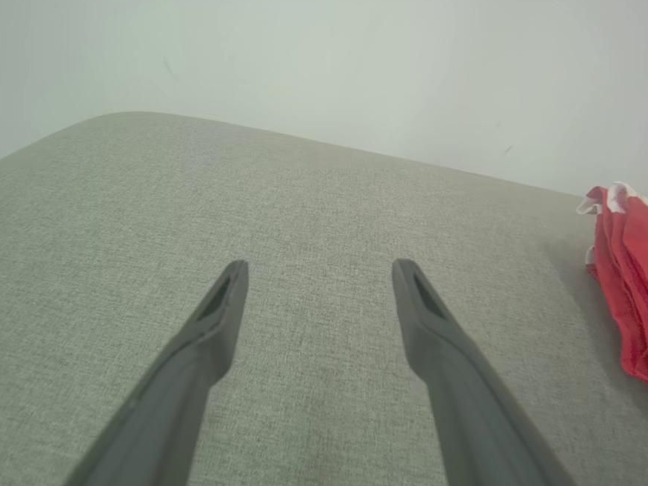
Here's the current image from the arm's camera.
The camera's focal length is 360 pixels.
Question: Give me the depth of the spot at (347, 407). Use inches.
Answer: 6.9

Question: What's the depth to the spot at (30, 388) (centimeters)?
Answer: 15.6

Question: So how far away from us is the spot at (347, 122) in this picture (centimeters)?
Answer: 63.3

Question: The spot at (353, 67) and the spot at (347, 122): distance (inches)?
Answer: 3.4

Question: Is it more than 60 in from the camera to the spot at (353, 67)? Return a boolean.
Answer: False

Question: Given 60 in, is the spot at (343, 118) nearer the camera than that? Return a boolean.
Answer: True

